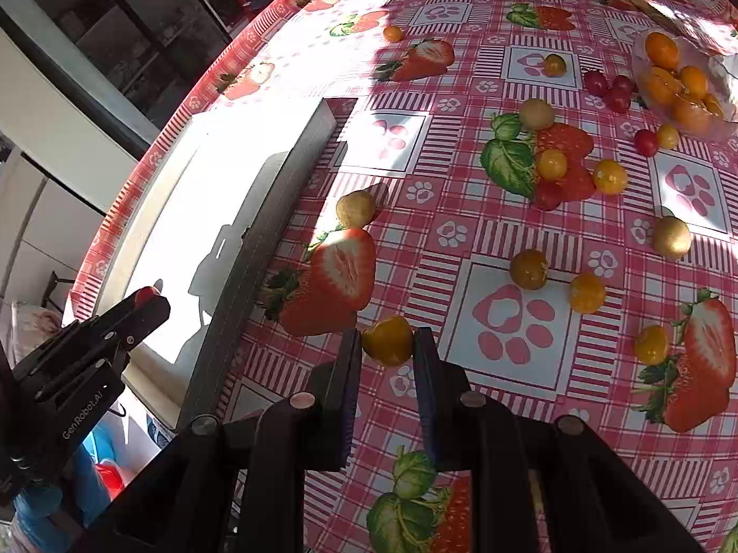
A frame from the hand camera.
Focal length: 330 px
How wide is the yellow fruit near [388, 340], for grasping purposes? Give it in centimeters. Roughly 1.9 centimeters.
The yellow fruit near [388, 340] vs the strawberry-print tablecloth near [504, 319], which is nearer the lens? The yellow fruit is nearer.
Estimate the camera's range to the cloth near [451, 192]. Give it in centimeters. The cloth near [451, 192] sits about 21.4 centimeters away.
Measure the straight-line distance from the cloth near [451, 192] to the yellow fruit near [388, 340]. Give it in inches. I get 5.1 inches.
